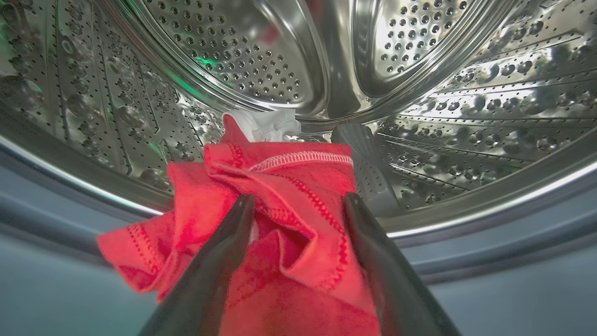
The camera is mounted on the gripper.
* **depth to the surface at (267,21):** 300 mm
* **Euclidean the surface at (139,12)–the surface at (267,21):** 163 mm
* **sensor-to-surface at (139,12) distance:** 275 mm
